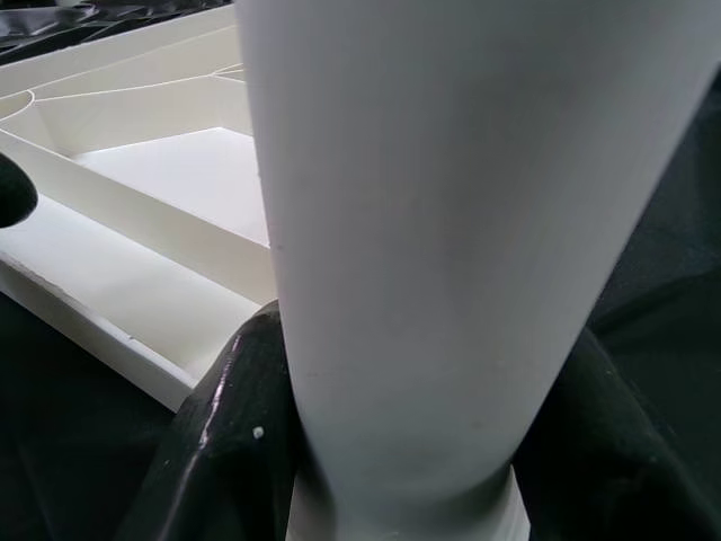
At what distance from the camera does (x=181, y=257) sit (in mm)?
195

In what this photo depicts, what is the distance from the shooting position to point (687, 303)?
0.202m

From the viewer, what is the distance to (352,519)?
68 millimetres

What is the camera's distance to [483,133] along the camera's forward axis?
0.147 feet

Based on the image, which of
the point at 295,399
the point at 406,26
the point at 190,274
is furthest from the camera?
the point at 190,274

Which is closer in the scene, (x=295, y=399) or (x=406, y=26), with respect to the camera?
(x=406, y=26)

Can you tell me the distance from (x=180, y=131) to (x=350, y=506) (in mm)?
287

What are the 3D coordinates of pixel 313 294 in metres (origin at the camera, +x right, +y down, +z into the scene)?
(-0.005, 0.003, 0.053)

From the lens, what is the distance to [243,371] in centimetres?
6.2

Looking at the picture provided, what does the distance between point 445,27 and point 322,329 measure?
3.4cm

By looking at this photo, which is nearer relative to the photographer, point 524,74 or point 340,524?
point 524,74

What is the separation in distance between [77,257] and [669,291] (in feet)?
0.873

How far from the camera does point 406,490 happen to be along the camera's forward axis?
6.1cm

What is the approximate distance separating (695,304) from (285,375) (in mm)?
211

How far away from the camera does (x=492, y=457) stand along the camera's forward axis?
2.36 inches

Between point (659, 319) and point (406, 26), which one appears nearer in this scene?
point (406, 26)

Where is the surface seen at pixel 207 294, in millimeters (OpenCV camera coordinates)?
(-61, 12, 182)

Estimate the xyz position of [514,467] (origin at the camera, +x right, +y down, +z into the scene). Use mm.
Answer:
(22, 29, 64)

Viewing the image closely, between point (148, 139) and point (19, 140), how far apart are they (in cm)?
7.8

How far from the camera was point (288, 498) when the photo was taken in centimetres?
6.4

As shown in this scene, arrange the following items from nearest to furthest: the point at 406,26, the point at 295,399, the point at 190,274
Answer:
1. the point at 406,26
2. the point at 295,399
3. the point at 190,274

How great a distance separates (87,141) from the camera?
10.90 inches
